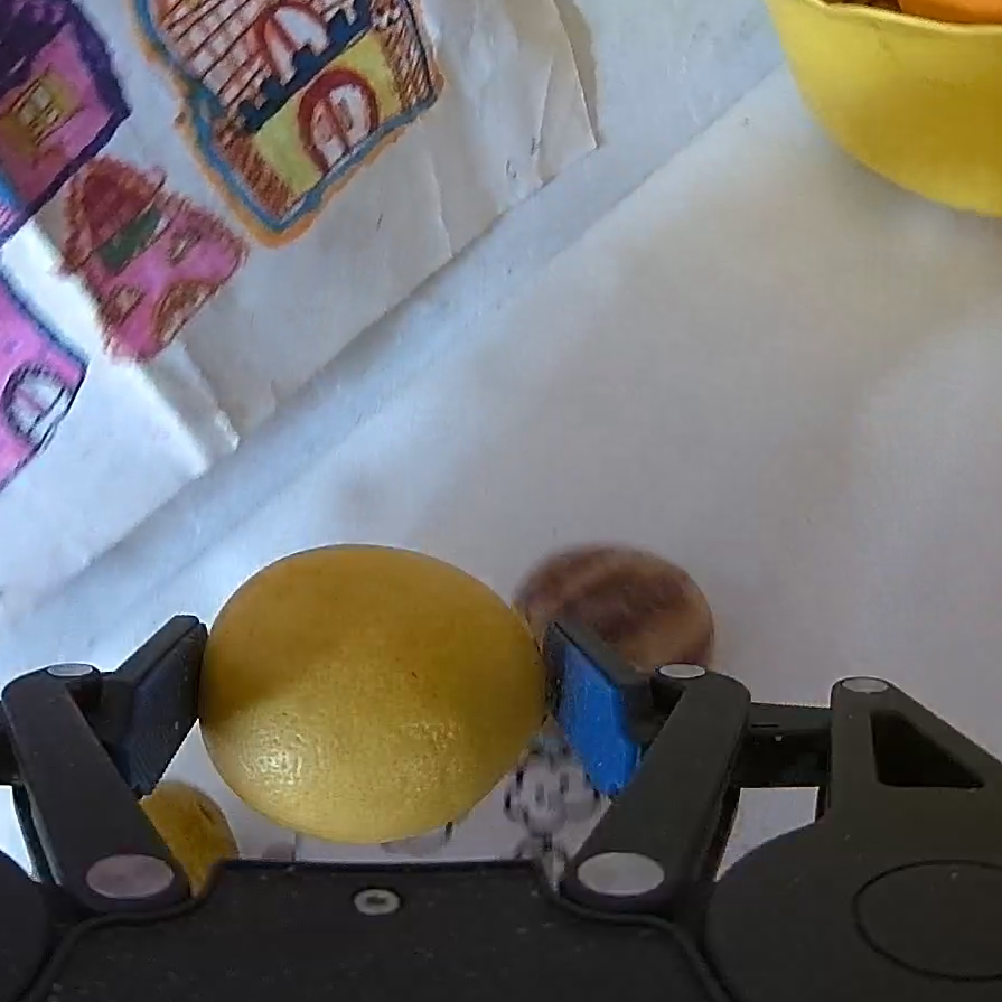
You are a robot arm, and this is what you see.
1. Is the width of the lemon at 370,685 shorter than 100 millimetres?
Yes.
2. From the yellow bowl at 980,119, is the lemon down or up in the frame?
Down.
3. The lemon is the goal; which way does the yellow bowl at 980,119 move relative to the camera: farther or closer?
Closer.
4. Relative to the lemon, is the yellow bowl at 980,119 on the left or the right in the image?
Right.
